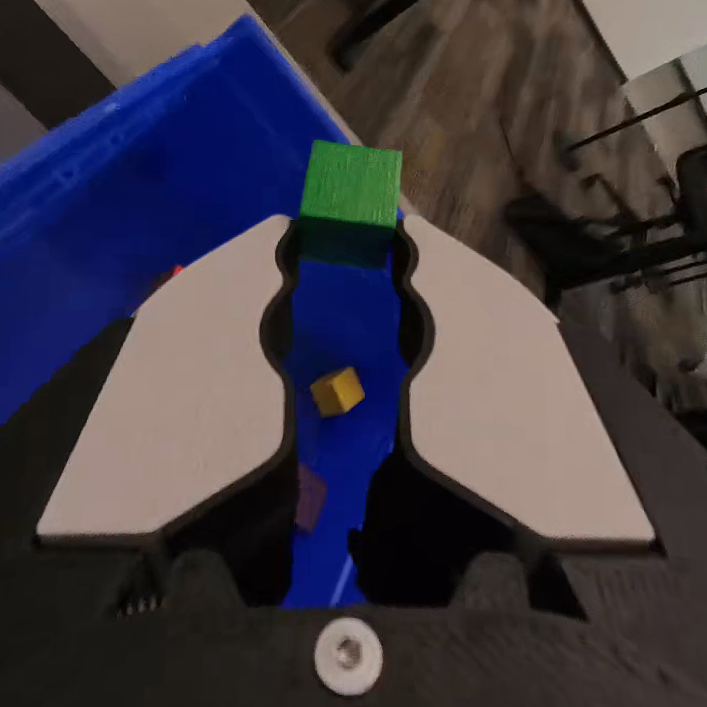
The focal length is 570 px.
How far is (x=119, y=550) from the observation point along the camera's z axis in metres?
0.07

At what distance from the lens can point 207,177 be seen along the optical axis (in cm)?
27.6

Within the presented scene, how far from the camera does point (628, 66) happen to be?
3.95 meters

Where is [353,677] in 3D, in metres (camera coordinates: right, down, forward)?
(0.000, 0.027, 0.055)

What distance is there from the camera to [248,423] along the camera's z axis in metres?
0.08

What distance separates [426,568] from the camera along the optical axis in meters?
0.24

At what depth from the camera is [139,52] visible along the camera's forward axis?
291 mm

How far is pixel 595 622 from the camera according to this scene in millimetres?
61

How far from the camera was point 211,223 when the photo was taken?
0.988 feet

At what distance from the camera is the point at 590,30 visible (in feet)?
12.68
